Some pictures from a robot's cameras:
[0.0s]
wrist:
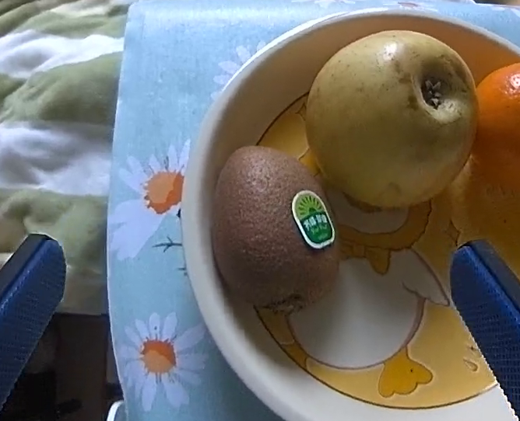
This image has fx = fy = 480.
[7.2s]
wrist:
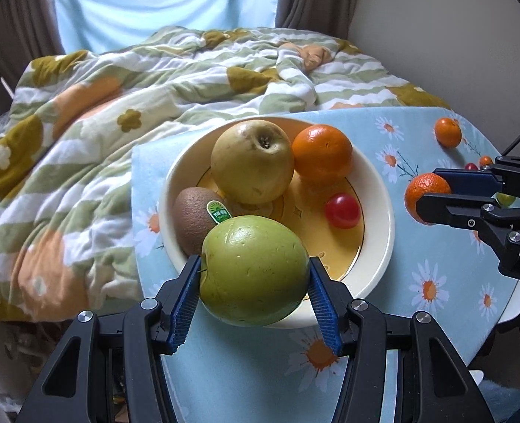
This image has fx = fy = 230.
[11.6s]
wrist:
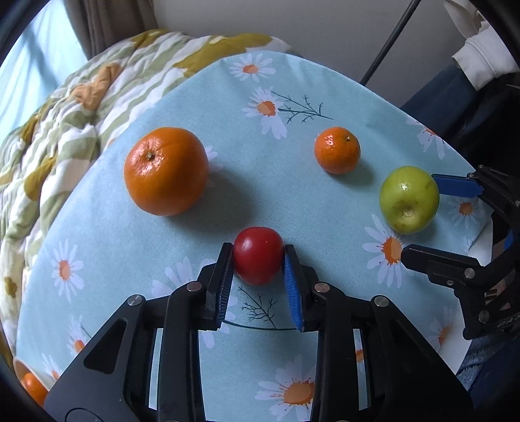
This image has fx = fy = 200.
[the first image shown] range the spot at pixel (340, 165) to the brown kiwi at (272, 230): 3.8 cm
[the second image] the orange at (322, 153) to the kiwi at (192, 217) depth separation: 3.1 cm
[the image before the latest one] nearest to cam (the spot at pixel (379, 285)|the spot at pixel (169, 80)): the spot at pixel (379, 285)
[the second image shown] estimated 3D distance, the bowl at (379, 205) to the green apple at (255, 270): 15.6 cm
